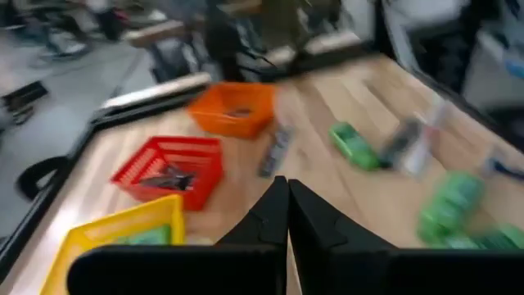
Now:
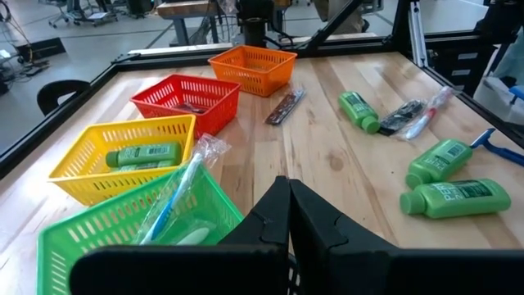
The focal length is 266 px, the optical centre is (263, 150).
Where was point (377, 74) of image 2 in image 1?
[364, 88]
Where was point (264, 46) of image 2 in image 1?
[241, 77]
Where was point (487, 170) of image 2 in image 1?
[506, 203]
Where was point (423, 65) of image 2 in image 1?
[410, 66]
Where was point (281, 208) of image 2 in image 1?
on the gripper
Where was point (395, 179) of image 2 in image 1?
[406, 232]
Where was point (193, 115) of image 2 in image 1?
[177, 195]
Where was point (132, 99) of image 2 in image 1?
[111, 181]
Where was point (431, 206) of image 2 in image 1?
hidden
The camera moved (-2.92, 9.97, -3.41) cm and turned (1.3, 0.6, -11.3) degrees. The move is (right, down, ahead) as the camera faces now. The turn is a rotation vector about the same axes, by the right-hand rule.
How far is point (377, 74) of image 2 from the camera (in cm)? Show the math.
Match in image 1: (364, 88)
Lens distortion: small
With the camera's turn undone = (364, 88) rotated by (-1.3, -0.6, 11.3) degrees = (370, 115)
Shift in y = 115 - 74 = 41 px
Pixels from centre = 115 - 150 = -35 px
Depth = (focal length * move down - pixels from centre * move ahead) / shift = (266 * 9.97 - (-35) * (-3.41)) / 41 = (2652.02 - 119.35) / 41 = 2532.67 / 41 = 61.8 cm
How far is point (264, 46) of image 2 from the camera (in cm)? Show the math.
Match in image 1: (241, 77)
Lens distortion: small
With the camera's turn undone = (241, 77) rotated by (-1.3, -0.6, 11.3) degrees = (252, 80)
Shift in y = 80 - 46 = 34 px
Pixels from centre = 80 - 150 = -70 px
Depth = (focal length * move down - pixels from centre * move ahead) / shift = (266 * 9.97 - (-70) * (-3.41)) / 34 = (2652.02 - 238.7) / 34 = 2413.32 / 34 = 71.0 cm
